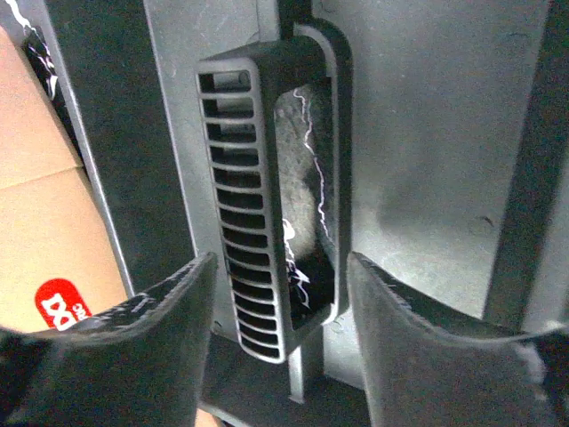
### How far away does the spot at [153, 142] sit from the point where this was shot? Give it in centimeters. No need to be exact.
20 cm

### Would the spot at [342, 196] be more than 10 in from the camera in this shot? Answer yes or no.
no

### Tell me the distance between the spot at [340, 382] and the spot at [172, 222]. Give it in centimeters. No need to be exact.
15 cm

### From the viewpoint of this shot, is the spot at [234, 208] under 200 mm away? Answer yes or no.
yes

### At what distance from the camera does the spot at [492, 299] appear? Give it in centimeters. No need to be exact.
15 cm

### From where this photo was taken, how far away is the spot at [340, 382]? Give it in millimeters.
219 mm

